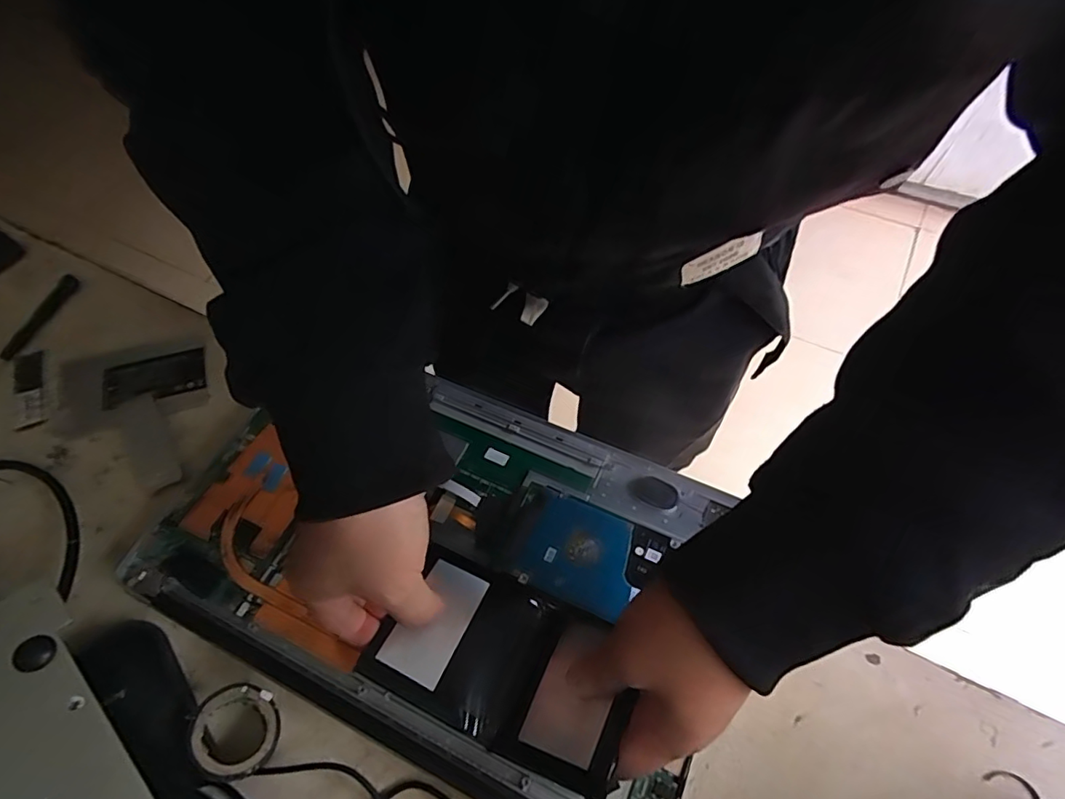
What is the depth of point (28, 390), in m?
0.437
